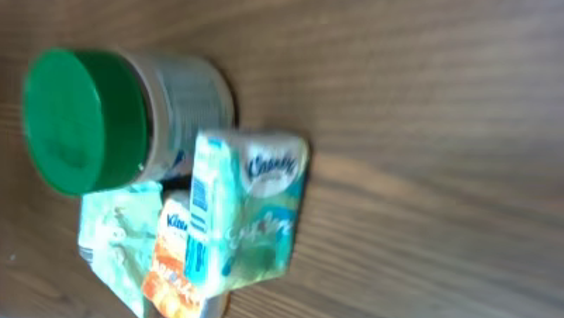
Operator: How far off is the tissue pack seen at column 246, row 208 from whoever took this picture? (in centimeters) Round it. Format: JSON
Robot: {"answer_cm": 20}
